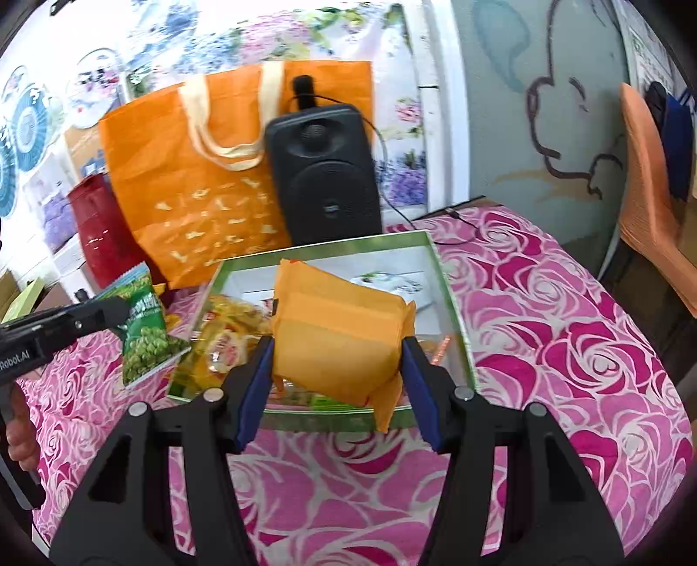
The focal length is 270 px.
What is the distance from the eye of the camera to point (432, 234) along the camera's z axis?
1.374 feet

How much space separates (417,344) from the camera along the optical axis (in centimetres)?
10.7

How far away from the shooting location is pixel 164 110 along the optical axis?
257 mm

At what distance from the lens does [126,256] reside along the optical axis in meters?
0.355

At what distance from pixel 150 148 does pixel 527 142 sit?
0.692 metres

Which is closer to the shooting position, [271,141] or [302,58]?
[271,141]

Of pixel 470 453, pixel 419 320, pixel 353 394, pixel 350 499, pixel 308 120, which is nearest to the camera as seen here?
pixel 470 453

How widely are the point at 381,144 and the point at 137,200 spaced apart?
403mm

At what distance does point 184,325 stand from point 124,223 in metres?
0.204

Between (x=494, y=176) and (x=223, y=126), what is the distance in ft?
1.652

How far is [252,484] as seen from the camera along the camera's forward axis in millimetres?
183

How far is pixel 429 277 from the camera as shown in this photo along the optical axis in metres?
0.315

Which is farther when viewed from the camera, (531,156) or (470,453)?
(531,156)

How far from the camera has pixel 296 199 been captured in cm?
30.6

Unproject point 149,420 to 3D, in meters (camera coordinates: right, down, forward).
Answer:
(-0.056, 0.044, 0.057)

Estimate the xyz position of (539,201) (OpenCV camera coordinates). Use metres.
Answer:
(0.493, -0.177, 0.497)

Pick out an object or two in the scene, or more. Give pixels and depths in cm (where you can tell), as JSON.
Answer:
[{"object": "orange tote bag", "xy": [209, 174], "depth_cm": 34.2}, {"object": "orange snack packet", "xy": [340, 335], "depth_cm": 11.4}, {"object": "black speaker", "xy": [327, 174], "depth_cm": 29.1}, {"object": "green pea snack packet", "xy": [146, 331], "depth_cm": 14.2}, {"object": "red jug", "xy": [98, 231]}, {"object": "green-rimmed white box", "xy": [445, 290], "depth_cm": 24.6}]

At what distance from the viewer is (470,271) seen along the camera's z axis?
1.104ft
